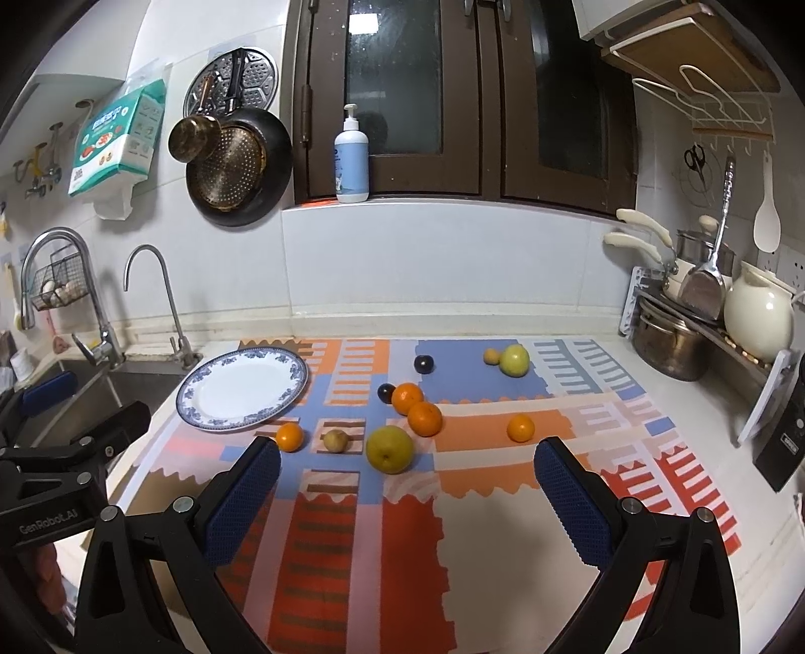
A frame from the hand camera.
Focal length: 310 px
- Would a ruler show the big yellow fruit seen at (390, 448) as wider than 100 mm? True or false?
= false
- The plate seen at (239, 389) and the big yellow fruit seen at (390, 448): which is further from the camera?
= plate
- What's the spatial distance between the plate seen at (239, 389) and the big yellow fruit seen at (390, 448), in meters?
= 0.281
